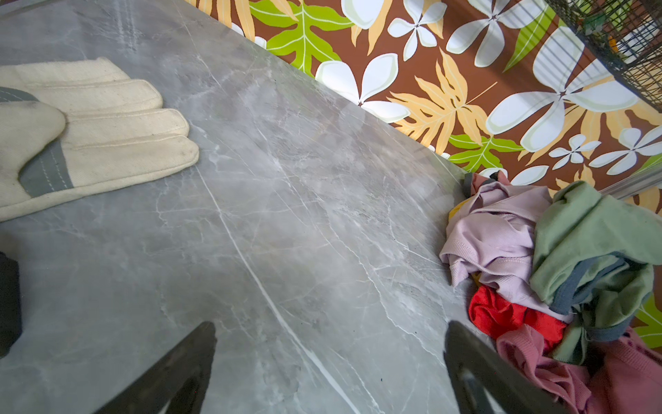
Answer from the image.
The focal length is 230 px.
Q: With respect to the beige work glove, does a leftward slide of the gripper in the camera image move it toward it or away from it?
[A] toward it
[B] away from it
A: A
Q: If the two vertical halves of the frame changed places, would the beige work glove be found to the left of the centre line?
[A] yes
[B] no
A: B
